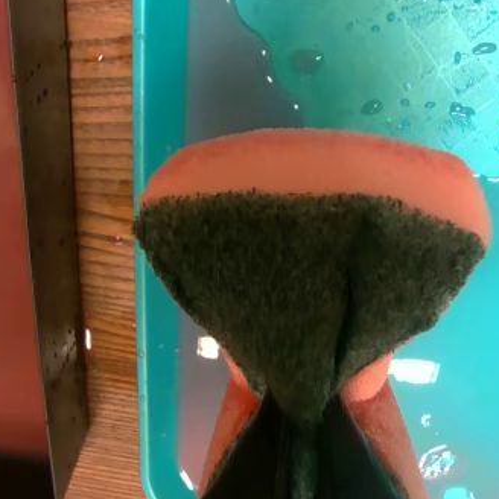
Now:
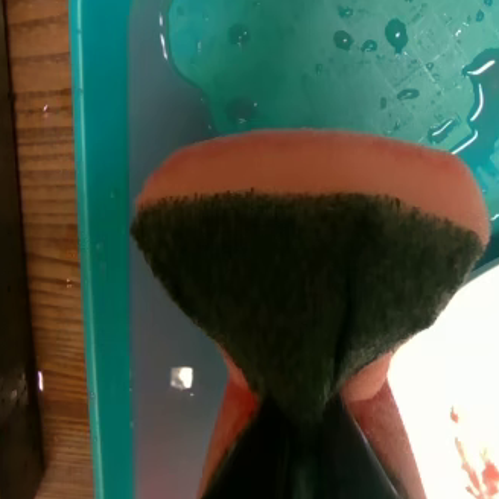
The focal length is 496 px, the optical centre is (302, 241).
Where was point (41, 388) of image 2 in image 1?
[89, 345]
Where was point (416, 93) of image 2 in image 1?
[493, 47]
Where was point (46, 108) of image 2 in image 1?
[101, 57]
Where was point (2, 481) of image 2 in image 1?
[53, 434]
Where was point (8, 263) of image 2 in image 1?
[61, 217]
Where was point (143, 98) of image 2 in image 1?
[203, 47]
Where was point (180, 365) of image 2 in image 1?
hidden
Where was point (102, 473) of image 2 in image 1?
[148, 432]
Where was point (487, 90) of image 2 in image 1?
out of view
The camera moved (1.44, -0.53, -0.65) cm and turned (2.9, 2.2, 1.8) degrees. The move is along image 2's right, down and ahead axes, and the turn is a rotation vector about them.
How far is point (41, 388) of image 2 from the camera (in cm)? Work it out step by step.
In image 1: (89, 345)
Lens distortion: small
Corrected for the turn = (89, 345) rotated by (-2.9, -2.2, -1.8) degrees = (67, 381)
Parallax in x = 67 - 41 = 26 px
Pixels from centre = 67 - 302 = -235 px
Depth = (focal length * move right - pixels from centre * move ahead) / parallax = (496 * 1.44 - (-235) * (-0.65)) / 26 = (714.24 - 152.75) / 26 = 561.49 / 26 = 21.6 cm
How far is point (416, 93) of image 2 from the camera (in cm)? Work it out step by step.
In image 1: (493, 47)
Lens distortion: small
Corrected for the turn = (493, 47) rotated by (-2.9, -2.2, -1.8) degrees = (463, 72)
Parallax in x = 463 - 416 = 47 px
Pixels from centre = 463 - 302 = 161 px
Depth = (focal length * move right - pixels from centre * move ahead) / parallax = (496 * 1.44 - 161 * (-0.65)) / 47 = (714.24 - (-104.65)) / 47 = 818.89 / 47 = 17.4 cm
